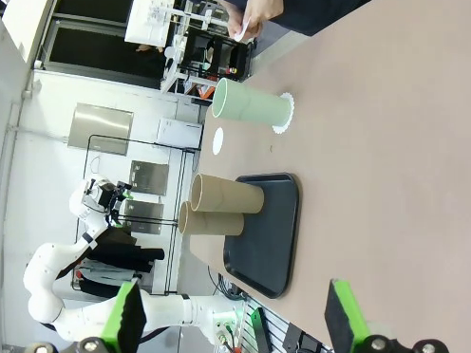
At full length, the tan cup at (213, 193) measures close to 17.0 cm.
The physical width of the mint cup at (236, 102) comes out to 6.7 cm.
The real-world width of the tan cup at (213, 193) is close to 7.1 cm.
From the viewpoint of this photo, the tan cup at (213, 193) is 74.0 cm away.
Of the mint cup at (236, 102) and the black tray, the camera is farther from the black tray.
